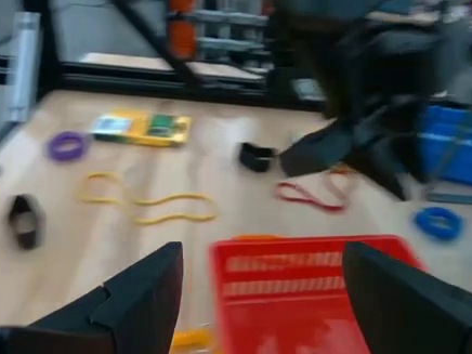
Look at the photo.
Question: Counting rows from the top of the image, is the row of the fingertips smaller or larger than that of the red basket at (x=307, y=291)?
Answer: The row number is smaller for the fingertips.

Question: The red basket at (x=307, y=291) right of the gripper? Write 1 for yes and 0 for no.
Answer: 1

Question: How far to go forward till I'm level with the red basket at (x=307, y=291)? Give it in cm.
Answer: The red basket at (x=307, y=291): 14.2 centimeters.

